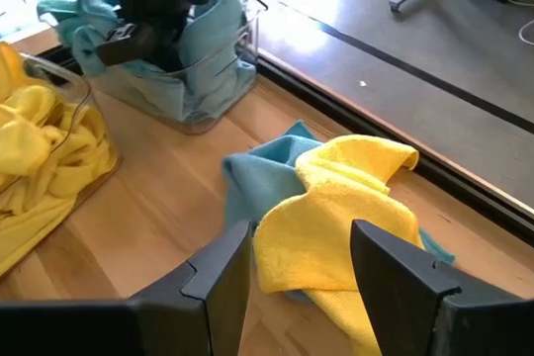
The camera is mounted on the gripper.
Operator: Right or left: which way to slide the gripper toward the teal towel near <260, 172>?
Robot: From what I can see, left.
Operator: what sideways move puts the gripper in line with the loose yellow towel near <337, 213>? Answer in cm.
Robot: For the loose yellow towel near <337, 213>: 4.1 cm right.
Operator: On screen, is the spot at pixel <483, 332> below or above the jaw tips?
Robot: In the shot, the spot at pixel <483, 332> is below the jaw tips.
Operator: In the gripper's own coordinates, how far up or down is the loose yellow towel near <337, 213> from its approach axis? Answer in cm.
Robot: The up/down offset of the loose yellow towel near <337, 213> from the tool axis, in the tool frame, is 6.4 cm down.
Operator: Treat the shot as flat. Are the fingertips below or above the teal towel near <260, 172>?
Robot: The fingertips appear below the teal towel near <260, 172> in the shot.
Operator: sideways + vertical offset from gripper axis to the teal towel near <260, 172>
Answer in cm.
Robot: To line the gripper up with the teal towel near <260, 172> in its own frame, it should move 2.5 cm left and 4.8 cm down.
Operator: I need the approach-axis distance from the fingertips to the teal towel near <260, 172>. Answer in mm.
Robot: 196 mm forward.
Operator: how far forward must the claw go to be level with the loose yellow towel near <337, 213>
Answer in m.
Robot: 0.142 m in the pointing direction.
